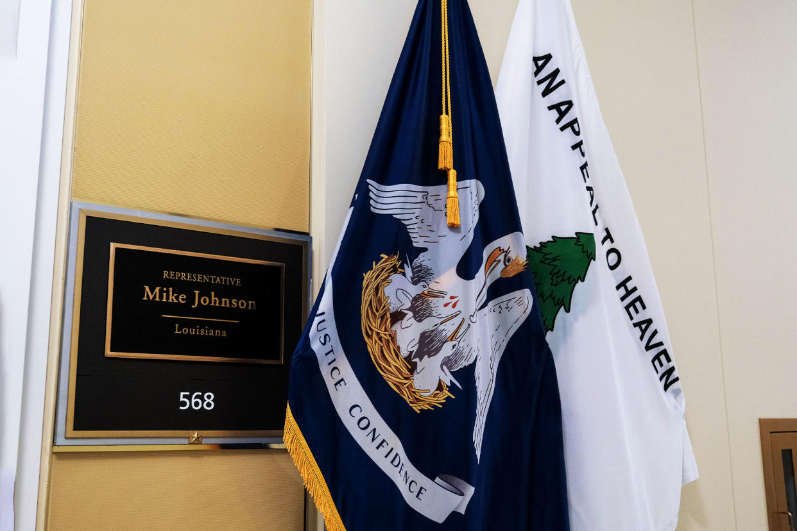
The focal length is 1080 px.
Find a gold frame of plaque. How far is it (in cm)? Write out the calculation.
Position in the image: (181, 368)
Edge pixels: (63, 356), (308, 296)
Size in pixels = sqrt((308 - 63)^2 + (356 - 296)^2) = 252 px
Actual size ≈ 41.2 cm
Depth = focal length * actual size / size in pixels = 1080 * 41.2 / 252 = 176.6 cm
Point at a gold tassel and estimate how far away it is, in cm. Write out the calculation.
Position in the image: (452, 201)
Edge pixels: (452, 170), (452, 226)
Size in pixels = 226 - 170 = 56 px
Actual size ≈ 9.6 cm
Depth = focal length * actual size / size in pixels = 1080 * 9.6 / 56 = 185.1 cm
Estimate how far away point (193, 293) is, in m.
1.798
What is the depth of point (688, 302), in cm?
244.1
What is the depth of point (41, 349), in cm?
166.9
